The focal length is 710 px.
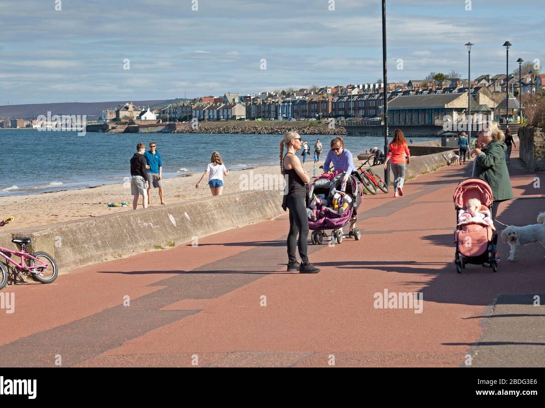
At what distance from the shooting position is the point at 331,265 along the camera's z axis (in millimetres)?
9831

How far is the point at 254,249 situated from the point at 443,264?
333 centimetres

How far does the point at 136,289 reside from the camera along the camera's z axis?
28.7 feet

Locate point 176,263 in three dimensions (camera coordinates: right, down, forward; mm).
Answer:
(-1429, 889, 10561)

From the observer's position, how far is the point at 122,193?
32.5 meters

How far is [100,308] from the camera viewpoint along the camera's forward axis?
25.7 feet

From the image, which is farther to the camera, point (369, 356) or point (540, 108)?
point (540, 108)

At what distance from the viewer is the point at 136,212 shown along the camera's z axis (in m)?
11.7

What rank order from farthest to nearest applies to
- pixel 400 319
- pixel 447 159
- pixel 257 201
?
1. pixel 447 159
2. pixel 257 201
3. pixel 400 319

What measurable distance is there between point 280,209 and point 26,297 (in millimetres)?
8590

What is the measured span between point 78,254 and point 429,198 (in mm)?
11051

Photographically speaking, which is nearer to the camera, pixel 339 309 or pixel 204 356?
pixel 204 356

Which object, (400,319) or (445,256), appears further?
(445,256)

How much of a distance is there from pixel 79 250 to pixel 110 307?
2613 mm

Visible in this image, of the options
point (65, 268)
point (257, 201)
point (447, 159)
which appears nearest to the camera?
point (65, 268)

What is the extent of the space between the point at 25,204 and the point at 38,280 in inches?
836

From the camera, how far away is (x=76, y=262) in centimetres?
1012

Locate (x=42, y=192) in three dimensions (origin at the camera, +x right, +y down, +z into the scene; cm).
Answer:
(-1193, -59, 3670)

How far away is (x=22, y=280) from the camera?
360 inches

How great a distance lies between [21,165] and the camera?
218 feet

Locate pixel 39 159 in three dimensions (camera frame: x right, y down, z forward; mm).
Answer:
(-25245, -4847, 76760)

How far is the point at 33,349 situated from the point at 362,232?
25.5 ft

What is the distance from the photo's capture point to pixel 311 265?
368 inches
